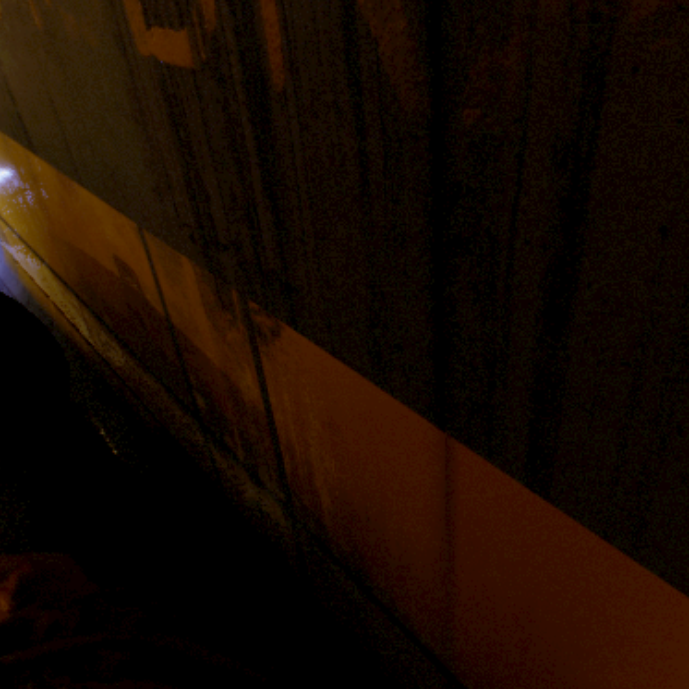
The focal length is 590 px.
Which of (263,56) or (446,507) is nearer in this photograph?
(263,56)

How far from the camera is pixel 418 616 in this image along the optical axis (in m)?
1.89

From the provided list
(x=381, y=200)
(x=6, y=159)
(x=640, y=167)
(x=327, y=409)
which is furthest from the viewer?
(x=6, y=159)

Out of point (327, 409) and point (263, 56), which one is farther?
point (327, 409)

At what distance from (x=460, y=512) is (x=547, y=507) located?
31 cm

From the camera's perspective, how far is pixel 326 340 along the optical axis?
1.55 m

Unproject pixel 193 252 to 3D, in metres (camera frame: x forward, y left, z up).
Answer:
(2.04, 0.50, 0.32)

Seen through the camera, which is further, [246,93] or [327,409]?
[327,409]

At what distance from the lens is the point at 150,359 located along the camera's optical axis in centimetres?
326

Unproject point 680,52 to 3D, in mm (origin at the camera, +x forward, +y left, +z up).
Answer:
(584, -363, 315)

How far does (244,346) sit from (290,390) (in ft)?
0.87

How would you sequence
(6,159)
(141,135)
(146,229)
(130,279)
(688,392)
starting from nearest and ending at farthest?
(688,392), (141,135), (146,229), (130,279), (6,159)

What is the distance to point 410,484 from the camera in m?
1.54

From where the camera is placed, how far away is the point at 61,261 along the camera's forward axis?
13.3ft

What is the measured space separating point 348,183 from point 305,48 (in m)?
0.26

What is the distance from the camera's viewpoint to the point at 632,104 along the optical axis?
0.65 metres

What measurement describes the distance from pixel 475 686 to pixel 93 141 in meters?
2.33

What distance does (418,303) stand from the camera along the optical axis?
1162 mm

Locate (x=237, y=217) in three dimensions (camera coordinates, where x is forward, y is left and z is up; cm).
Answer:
(164, 29, 36)

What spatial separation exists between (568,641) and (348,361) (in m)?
0.80

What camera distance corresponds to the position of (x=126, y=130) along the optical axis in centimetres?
203

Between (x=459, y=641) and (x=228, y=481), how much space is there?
64.4 inches

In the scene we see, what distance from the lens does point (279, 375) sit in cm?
192
